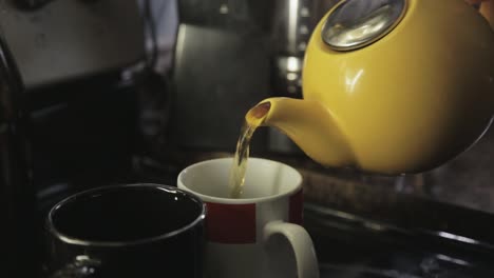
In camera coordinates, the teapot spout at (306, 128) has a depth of 57.8 cm.
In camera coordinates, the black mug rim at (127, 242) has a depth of 47.0 cm.
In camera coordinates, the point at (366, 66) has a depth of 55.3 cm.
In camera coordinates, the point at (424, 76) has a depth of 54.1 cm.
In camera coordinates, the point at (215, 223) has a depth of 54.0 cm.
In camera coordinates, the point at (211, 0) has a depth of 75.2 cm.
